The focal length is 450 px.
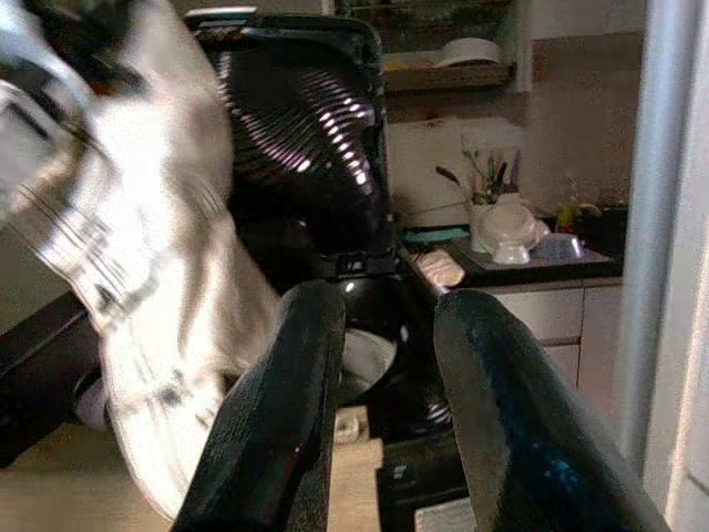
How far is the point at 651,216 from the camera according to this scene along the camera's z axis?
0.296m

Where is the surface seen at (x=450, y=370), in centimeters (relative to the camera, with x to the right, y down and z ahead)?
(1.9, 2.2, 9.0)

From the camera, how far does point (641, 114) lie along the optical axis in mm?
296

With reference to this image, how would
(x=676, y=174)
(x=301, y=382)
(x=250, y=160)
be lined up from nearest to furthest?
(x=301, y=382) → (x=676, y=174) → (x=250, y=160)

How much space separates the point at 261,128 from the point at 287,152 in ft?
0.178

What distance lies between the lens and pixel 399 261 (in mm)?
777

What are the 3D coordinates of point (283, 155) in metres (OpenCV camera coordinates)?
(-0.111, -0.162, 0.695)

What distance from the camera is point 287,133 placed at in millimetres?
695

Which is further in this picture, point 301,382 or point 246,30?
point 246,30

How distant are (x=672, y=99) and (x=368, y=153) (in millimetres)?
494

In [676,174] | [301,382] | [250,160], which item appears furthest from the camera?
[250,160]

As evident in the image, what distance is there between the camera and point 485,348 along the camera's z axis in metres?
0.074

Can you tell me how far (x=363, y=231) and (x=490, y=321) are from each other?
0.673m

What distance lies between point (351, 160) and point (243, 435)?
26.89 inches

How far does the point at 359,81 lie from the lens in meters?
0.723

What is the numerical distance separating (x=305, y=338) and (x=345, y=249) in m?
0.682

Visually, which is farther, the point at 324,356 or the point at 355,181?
the point at 355,181

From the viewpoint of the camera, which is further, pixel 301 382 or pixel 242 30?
pixel 242 30

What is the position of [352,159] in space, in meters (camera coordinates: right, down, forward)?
(-0.003, -0.162, 0.718)

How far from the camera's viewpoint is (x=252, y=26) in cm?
71.2

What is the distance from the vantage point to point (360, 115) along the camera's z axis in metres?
0.715

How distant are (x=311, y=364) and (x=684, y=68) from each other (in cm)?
31.0

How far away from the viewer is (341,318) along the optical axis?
0.093 m
